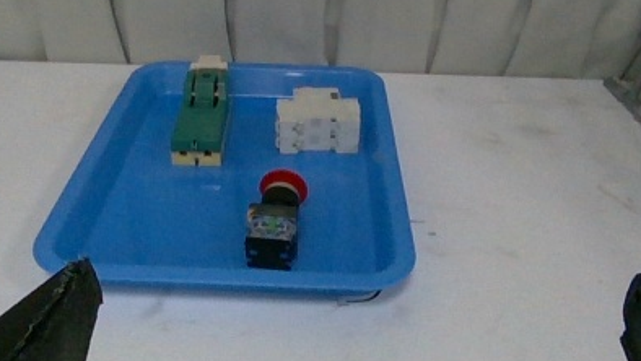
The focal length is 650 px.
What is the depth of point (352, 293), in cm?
42.2
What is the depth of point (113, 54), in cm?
73.5
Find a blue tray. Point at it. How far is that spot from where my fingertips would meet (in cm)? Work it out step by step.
Where the fingertips would meet: pixel (347, 268), depth ≈ 10.2 cm
Blue tray: pixel (147, 221), depth ≈ 51.4 cm
Forward = object depth - fingertip depth = 51.4 - 10.2 = 41.2 cm
Right of the fingertips ≈ -12.3 cm
Down from the fingertips ≈ 5.0 cm
Total distance = √(forward² + right² + down²) = √(41.2² + (-12.3)² + 5.0²) = 43.3 cm
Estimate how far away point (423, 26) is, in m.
0.70
